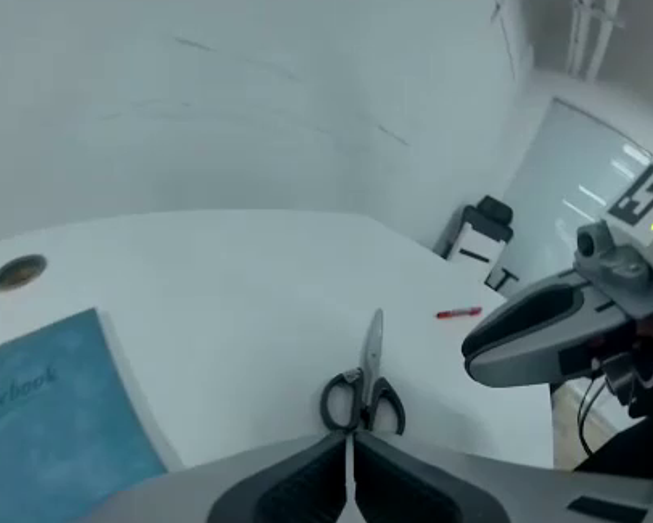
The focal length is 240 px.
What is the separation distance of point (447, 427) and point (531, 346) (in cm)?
10.2

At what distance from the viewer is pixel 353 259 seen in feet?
1.324

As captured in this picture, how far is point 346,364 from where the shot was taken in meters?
0.188

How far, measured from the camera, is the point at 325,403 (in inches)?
5.71

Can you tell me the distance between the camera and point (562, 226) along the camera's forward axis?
1.705 meters

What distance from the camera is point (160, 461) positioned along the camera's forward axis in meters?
0.082

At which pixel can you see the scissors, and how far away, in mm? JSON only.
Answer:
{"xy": [365, 391], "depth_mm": 161}

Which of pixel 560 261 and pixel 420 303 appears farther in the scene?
pixel 560 261

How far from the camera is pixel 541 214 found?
1817 mm

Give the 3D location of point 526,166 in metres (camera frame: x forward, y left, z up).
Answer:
(1.848, -1.820, 0.980)

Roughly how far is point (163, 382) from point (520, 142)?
2838 millimetres

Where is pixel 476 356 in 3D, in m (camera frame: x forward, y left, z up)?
(0.129, -0.096, -0.057)

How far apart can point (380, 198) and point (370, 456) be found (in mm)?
1165

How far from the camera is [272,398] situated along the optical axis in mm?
142

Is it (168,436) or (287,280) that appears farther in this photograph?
(287,280)

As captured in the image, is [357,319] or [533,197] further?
[533,197]

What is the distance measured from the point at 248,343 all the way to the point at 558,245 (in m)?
2.718

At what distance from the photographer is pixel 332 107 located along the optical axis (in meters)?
0.727
